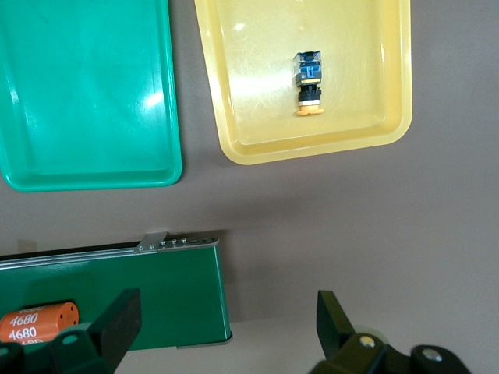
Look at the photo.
**Question:** So in this frame, is the gripper off to the left or the right of the yellow tray at (253, 38)?
**Answer:** left

**Question:** Say left or right: where is the gripper relative to the green tray at (89, 122) in the picture?
**Answer:** right

**Question:** Is 10 cm forward too far, in the sense that the gripper's fingertips would go past the green tray at (89, 122)?
**Answer:** no

